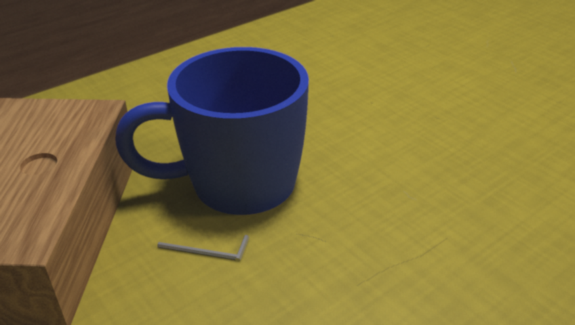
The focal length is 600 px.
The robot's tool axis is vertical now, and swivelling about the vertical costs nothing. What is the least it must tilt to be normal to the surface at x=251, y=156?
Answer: Around 86 degrees.
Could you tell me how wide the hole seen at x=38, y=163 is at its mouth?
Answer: Around 0.8 inches.
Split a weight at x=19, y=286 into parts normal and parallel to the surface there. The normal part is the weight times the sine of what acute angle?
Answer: Around 0 degrees.
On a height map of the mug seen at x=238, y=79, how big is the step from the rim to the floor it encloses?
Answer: Around 2.6 inches.
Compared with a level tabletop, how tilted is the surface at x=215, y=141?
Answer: Around 88 degrees.
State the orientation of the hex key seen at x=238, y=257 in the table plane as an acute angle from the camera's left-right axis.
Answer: Around 13 degrees.
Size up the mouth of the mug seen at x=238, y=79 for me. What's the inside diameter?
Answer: Around 2.8 inches.
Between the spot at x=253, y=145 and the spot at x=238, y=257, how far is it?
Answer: Around 2.4 inches.
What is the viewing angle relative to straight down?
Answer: Around 52 degrees.
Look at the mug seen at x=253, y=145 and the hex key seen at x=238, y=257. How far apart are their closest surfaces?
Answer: Around 0.7 inches.
